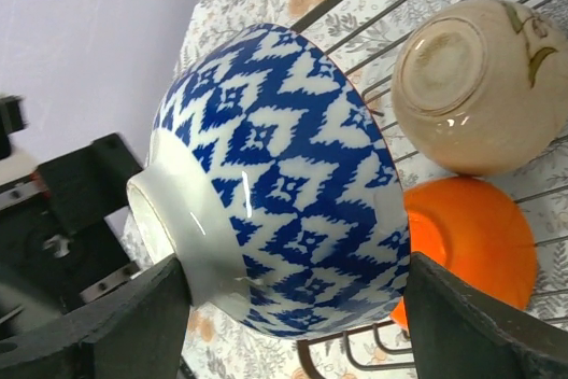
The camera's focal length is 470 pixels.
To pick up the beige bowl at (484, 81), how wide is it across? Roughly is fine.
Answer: ~11 cm.
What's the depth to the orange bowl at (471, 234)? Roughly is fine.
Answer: ~27 cm.
